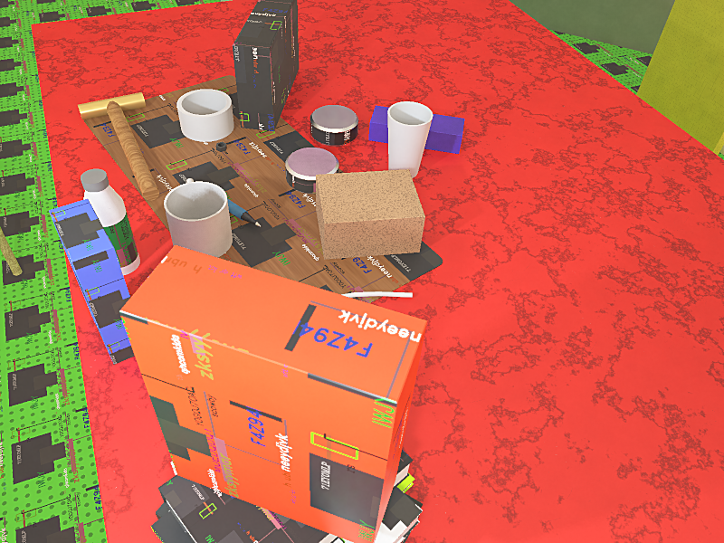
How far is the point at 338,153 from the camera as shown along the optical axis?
1.063 metres

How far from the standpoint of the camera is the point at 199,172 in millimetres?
1005

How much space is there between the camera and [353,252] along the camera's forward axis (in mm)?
880

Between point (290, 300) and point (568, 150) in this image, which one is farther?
point (568, 150)

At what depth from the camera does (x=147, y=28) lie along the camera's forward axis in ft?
4.415

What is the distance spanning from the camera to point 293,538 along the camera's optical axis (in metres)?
0.516

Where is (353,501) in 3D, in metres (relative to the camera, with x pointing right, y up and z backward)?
(-0.006, -0.171, -0.460)

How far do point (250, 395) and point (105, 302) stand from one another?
1.120 ft

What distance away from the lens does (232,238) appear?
2.935 feet

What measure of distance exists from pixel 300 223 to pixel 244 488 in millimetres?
488

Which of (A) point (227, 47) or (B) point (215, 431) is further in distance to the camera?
(A) point (227, 47)

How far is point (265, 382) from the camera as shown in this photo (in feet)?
1.262

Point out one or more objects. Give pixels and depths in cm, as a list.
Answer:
- box (266,62): 100.3 cm
- mug (199,206): 89.8 cm
- hammer (125,136): 102.0 cm

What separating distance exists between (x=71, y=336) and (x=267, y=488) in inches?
63.43

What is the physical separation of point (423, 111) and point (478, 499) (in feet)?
1.951

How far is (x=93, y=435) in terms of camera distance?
0.677 meters

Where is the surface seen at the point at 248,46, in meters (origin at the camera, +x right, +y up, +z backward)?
(-0.181, 0.358, -0.987)

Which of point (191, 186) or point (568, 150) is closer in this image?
point (191, 186)
